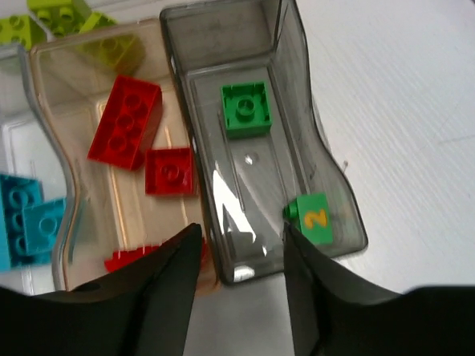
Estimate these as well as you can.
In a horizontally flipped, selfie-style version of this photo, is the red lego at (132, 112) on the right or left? right
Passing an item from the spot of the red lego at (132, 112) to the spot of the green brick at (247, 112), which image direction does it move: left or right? right
